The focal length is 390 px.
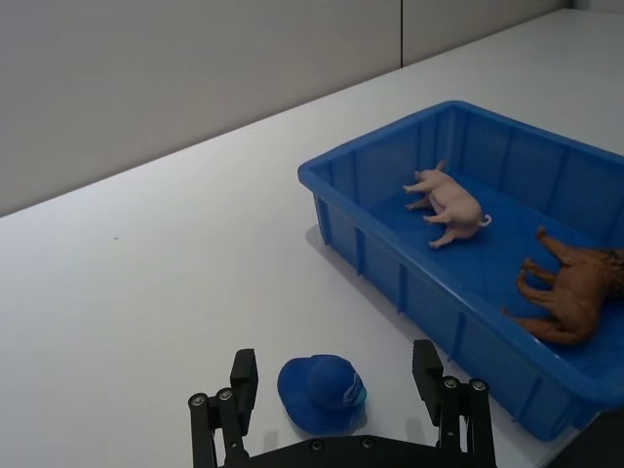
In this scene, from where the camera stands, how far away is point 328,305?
0.928ft

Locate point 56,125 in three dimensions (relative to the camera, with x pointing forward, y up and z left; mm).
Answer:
(426, 115, 288)

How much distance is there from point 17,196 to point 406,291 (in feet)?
1.478

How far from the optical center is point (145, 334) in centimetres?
27.5

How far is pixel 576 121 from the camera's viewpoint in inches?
17.03

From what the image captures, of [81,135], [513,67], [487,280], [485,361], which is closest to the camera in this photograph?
[485,361]

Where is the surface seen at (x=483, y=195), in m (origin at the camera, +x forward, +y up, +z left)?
(0.348, 0.029, -0.154)

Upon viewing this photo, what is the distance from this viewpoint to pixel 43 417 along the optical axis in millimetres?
233

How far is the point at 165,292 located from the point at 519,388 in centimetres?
25.1

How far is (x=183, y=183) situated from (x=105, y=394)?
0.250 m

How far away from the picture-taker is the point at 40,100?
40.7cm

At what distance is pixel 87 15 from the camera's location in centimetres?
39.3

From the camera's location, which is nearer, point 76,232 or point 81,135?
point 76,232

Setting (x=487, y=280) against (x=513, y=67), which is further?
(x=513, y=67)

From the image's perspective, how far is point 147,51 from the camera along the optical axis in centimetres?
43.9

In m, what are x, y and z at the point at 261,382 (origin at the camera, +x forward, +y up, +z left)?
(0.243, -0.098, 0.033)

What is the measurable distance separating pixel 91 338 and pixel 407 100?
47.2 centimetres

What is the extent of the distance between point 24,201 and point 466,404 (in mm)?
506

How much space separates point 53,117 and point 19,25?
9.0cm

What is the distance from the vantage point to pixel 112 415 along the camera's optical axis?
233 millimetres

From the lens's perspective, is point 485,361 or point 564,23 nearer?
point 485,361

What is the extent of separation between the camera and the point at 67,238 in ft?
1.251

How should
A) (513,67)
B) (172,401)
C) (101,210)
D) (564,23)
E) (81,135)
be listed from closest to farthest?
(172,401) < (101,210) < (81,135) < (513,67) < (564,23)
